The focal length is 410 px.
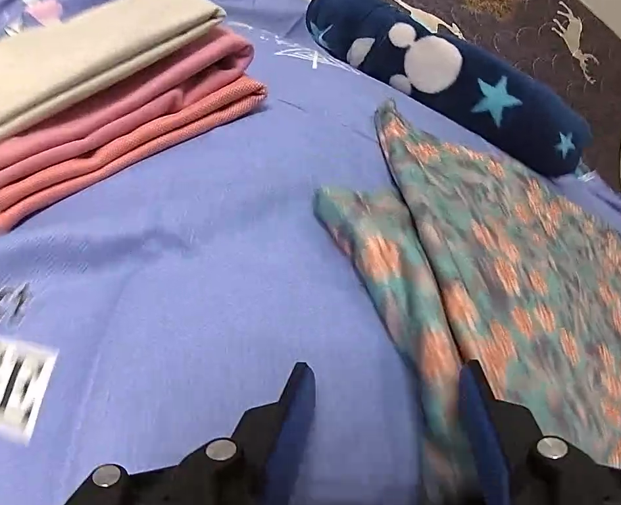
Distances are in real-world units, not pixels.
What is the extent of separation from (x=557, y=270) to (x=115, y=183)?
275mm

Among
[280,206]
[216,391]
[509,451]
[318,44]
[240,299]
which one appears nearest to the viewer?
[509,451]

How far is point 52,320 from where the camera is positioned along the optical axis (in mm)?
140

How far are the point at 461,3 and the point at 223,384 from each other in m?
1.139

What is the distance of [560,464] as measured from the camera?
6.0cm

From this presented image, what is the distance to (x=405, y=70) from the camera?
1.317ft

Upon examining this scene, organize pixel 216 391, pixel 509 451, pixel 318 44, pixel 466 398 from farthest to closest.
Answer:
pixel 318 44 → pixel 216 391 → pixel 466 398 → pixel 509 451

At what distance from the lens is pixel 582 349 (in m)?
0.187

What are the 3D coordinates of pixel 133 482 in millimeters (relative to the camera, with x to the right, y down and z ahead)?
(-42, 49, 73)

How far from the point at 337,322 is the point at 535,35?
1.233m

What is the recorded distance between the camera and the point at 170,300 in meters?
0.149

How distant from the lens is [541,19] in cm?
95.3

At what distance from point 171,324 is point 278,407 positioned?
64mm

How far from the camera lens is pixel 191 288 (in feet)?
0.506

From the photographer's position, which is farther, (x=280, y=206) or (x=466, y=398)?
(x=280, y=206)

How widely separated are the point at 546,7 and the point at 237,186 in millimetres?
1293

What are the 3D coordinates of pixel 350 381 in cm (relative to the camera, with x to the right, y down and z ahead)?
(1.3, 4.6, 13.9)

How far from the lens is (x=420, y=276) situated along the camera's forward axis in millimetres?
152

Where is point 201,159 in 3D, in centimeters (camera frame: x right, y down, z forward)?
(-6.1, -5.1, 21.6)

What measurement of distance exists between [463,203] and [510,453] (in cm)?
18.0

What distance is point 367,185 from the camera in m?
0.223

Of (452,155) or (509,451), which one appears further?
(452,155)

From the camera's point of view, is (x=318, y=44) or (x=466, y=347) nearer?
(x=466, y=347)
